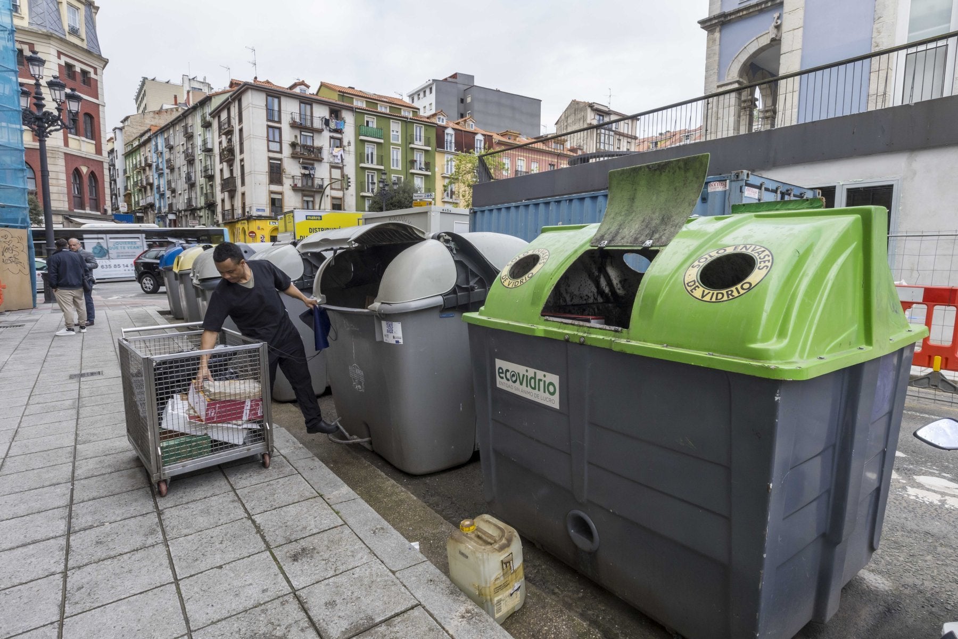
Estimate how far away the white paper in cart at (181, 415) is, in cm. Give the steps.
Endpoints: (161, 425), (206, 425)
Physical size ≈ 28.7 cm
Size in pixels = 206 - 161 = 45 px
Focal length ≈ 530 px
Distance from the camera = focal length · physical size / size in pixels = 530 · 28.7 / 45 = 338.0 cm
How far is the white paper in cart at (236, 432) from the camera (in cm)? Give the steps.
Endpoints: (205, 431), (260, 428)
Physical size ≈ 36.5 cm
Size in pixels = √((260 - 205)² + (431 - 428)²) = 55 px
Distance from the camera = focal length · physical size / size in pixels = 530 · 36.5 / 55 = 351.7 cm
